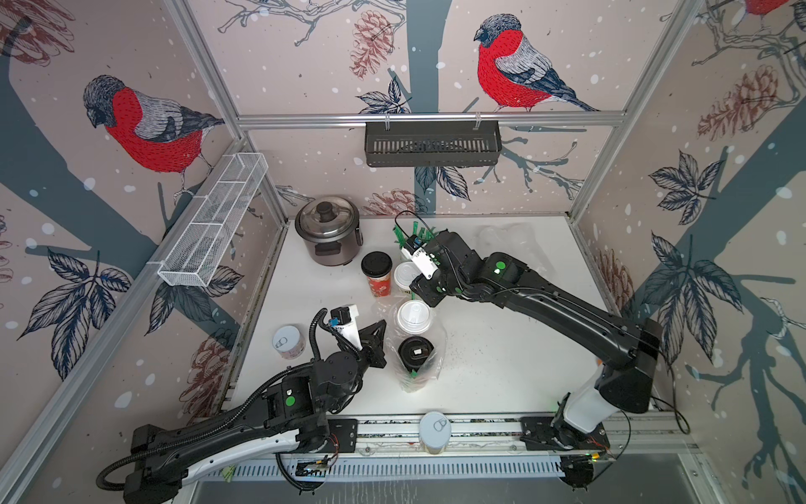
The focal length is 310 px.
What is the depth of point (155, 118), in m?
0.69
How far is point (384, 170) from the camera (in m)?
1.13
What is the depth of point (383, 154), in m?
0.94
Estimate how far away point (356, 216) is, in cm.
101.2
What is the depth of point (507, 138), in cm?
103.0
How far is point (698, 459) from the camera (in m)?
0.72
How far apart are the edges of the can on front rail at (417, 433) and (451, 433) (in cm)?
7.7
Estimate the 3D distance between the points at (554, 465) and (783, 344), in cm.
50.0
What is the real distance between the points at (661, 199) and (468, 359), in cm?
66.4
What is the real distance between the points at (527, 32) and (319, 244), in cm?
84.1
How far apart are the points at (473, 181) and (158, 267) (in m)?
0.97
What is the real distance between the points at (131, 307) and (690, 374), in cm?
122.5
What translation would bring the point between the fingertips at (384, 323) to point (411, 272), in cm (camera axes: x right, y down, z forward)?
6.2, -10.4, 13.9
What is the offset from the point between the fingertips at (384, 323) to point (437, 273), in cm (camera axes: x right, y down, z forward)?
11.6, -12.5, -8.7
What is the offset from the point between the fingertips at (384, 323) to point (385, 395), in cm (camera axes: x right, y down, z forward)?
-0.9, 22.3, 10.9
